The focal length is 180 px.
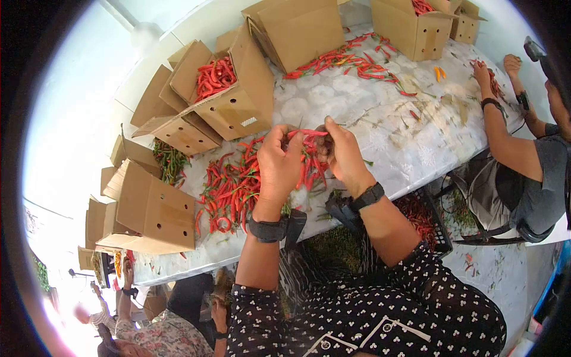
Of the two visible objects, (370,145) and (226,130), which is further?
(226,130)

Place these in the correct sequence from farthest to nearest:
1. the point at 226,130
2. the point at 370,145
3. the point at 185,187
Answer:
the point at 185,187 > the point at 226,130 > the point at 370,145

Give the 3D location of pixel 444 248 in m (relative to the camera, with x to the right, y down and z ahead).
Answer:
(0.684, 0.287, 0.642)

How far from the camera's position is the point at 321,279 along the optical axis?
491 mm

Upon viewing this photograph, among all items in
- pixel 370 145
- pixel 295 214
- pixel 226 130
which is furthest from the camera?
pixel 226 130

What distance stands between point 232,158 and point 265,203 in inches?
10.42

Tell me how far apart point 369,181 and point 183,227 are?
1.483ft

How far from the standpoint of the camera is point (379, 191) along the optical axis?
296 millimetres

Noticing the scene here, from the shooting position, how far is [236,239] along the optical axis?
0.400 meters

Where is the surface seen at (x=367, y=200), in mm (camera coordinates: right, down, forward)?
(111, 19, 299)

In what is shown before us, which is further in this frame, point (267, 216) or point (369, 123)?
point (369, 123)

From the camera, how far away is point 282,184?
0.861 feet

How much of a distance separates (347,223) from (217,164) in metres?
0.373

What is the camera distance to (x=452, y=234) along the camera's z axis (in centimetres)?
82.7

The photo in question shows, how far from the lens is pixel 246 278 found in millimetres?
274

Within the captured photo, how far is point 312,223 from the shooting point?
372 mm

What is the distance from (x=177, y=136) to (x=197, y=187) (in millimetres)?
164

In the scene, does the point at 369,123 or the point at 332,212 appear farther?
the point at 369,123

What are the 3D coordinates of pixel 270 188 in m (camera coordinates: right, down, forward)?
(-0.045, -0.001, 0.265)

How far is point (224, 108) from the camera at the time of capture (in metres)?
0.365

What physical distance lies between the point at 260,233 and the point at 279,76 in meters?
0.519

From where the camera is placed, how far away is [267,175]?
0.265m

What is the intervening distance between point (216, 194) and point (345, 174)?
1.093 feet
